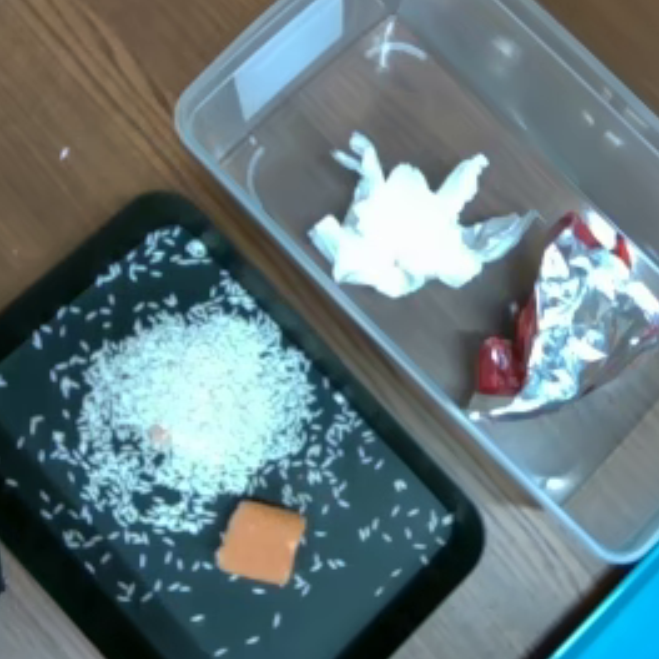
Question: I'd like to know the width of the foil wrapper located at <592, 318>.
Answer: 6.9 centimetres

